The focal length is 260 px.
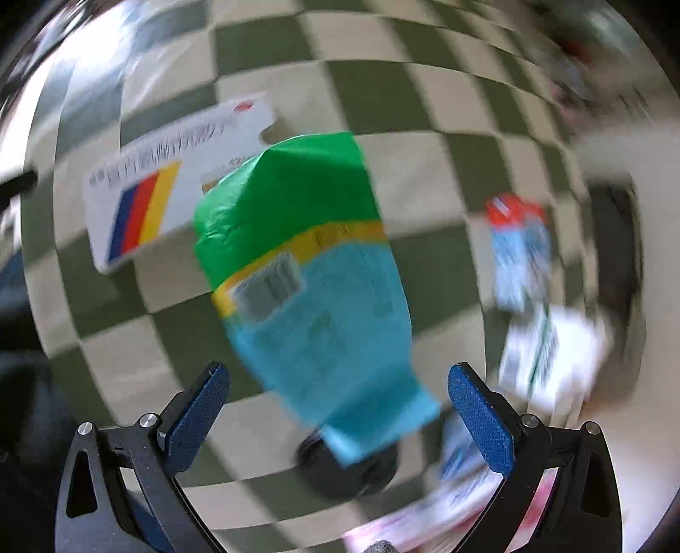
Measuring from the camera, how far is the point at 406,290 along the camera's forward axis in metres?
0.181

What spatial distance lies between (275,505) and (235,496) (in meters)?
0.041

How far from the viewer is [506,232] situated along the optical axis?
190 millimetres

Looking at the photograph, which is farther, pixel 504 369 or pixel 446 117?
pixel 504 369

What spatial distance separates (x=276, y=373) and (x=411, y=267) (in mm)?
115

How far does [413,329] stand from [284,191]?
0.445 ft

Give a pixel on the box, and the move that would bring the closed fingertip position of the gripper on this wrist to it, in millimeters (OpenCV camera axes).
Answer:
(140, 192), offset (-129, -100, -3)

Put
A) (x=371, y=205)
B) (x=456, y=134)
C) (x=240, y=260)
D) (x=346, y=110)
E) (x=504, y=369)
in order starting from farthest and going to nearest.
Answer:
(x=504, y=369) → (x=456, y=134) → (x=346, y=110) → (x=371, y=205) → (x=240, y=260)

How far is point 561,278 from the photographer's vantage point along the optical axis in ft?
0.773

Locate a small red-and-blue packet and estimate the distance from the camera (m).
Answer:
[519,251], 0.186 m

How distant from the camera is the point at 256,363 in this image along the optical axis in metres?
0.116

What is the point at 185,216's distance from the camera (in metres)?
0.138

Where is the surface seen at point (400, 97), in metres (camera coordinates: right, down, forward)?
(0.048, -0.146, 0.157)

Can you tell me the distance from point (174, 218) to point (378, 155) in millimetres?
140

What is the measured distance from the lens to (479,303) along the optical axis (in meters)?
0.201

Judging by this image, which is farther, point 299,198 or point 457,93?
point 457,93

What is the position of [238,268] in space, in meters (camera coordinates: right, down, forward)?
(-0.041, -0.008, 0.103)

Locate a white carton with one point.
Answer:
(553, 353)

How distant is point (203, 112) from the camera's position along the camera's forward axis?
0.128 metres

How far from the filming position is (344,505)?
0.683 ft
